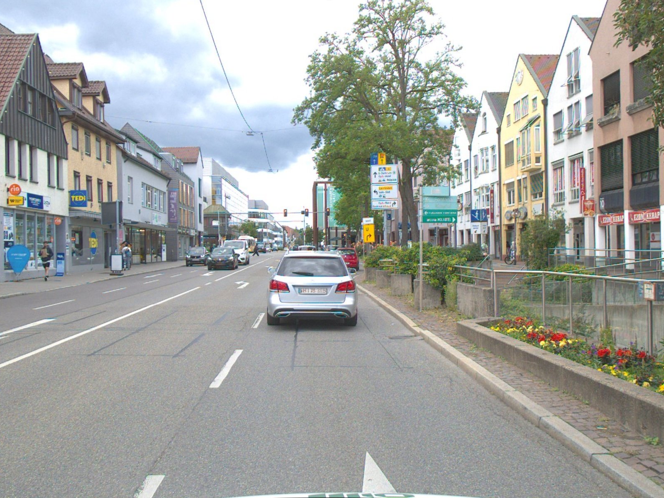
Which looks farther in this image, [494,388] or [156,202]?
[156,202]

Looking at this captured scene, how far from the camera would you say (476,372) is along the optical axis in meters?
8.22

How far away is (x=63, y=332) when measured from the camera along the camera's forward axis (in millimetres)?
12277

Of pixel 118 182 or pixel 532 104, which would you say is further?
pixel 532 104

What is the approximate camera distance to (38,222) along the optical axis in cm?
3360

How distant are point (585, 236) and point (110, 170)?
3237 cm

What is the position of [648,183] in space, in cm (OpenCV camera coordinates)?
(1463, -288, 3111)

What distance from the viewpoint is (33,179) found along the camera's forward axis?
33.5 m

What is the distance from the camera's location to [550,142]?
162 feet

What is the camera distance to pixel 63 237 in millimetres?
37563

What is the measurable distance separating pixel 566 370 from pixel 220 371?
4058 mm

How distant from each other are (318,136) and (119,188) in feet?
53.5

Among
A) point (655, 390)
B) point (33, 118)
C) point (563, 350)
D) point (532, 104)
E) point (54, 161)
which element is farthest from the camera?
point (532, 104)

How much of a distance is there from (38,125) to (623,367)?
32527 mm

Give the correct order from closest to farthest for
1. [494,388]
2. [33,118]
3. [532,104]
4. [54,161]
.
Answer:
[494,388] → [33,118] → [54,161] → [532,104]

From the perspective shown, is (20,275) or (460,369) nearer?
(460,369)

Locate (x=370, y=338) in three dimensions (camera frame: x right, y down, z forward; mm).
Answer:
(674, 1493, 11762)

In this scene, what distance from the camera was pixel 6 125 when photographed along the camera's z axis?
29896 mm

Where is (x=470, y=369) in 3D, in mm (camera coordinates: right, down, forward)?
(1767, 1466, 8545)

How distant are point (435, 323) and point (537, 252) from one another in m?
26.0

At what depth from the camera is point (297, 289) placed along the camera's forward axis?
12.4m

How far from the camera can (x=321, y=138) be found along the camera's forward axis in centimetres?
4357

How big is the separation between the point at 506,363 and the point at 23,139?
29.3m
